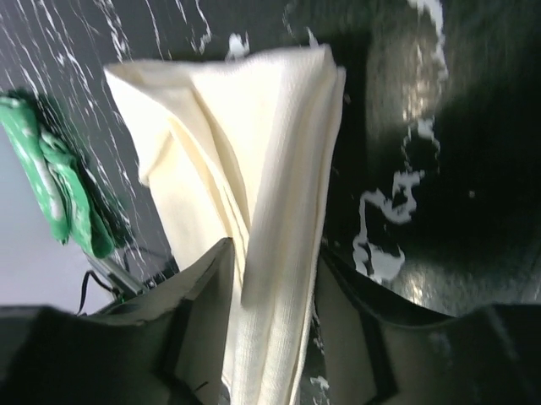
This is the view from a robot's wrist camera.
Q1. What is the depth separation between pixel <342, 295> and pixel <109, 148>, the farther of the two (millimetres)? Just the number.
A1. 227

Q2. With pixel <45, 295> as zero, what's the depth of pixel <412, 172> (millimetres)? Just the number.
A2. -636

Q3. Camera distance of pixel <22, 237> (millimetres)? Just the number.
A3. 687

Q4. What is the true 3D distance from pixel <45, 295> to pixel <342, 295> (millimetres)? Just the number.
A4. 870

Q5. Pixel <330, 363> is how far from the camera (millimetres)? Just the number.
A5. 100

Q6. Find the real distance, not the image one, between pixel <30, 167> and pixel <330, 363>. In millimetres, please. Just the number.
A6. 645

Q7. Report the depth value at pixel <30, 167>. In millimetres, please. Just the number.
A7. 563

